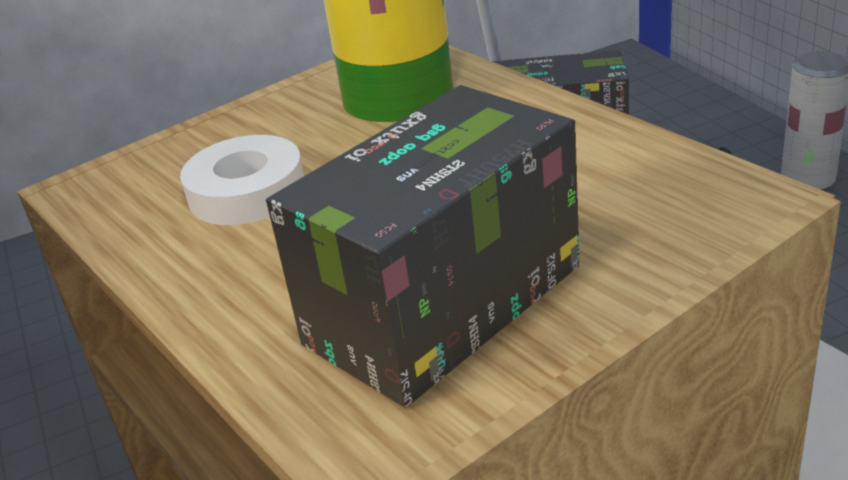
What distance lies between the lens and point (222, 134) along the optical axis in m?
0.644

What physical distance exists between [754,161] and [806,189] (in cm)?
56.2

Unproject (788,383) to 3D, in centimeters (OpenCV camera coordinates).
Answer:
(20.5, 8.1, 55.0)

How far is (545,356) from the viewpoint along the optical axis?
1.416 ft

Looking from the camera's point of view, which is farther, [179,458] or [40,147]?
[40,147]

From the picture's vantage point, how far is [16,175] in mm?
1067

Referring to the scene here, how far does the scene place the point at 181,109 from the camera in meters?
1.113

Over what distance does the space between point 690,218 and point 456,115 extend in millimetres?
142

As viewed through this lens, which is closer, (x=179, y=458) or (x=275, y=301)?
(x=275, y=301)

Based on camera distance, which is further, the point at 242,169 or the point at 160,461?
the point at 160,461

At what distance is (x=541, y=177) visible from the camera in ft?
1.415

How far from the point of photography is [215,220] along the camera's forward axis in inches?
21.73

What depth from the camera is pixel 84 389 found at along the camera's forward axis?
0.871m

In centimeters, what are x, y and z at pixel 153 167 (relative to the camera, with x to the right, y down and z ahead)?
(-17.1, -4.6, 61.8)

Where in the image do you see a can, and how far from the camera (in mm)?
(815, 118), 942 mm

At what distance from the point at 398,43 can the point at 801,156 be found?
53.9 centimetres

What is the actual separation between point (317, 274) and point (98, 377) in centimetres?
34.5

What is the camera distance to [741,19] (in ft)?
4.108
